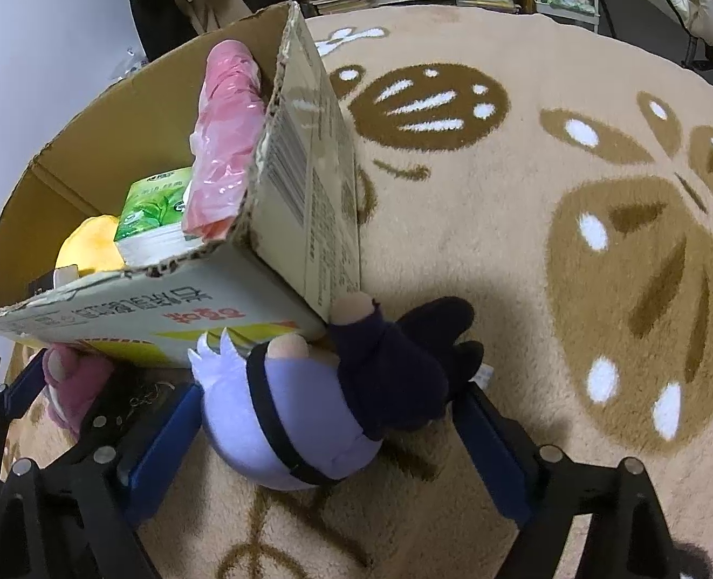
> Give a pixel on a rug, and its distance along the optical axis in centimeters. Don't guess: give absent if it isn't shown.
(571, 312), 13.5 cm
